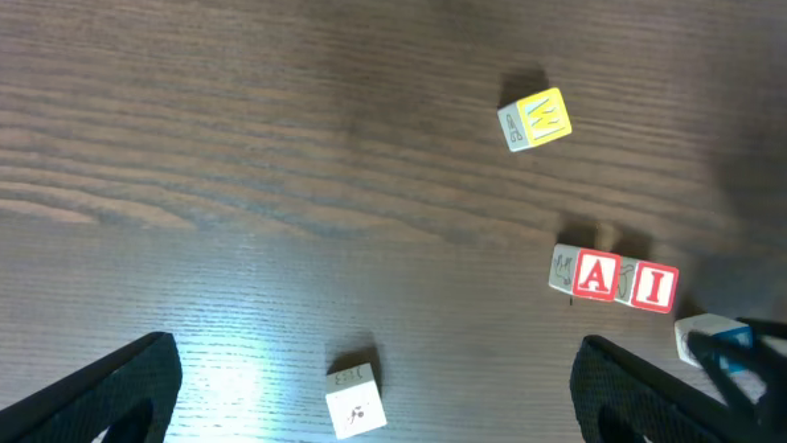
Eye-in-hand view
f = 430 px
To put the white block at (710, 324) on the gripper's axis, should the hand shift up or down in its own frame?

down

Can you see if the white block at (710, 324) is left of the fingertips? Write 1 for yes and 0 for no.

0

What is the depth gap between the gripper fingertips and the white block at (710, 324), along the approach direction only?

158 mm

